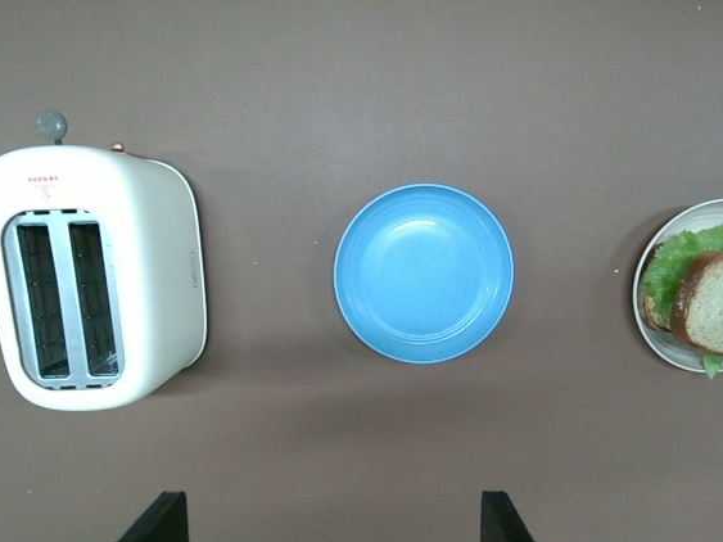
Where's the toaster at x=90, y=231 relative to you, gripper frame, all three ways? Roughly is fine. -> 0.23 m left, 0.11 m up and 0.27 m forward.
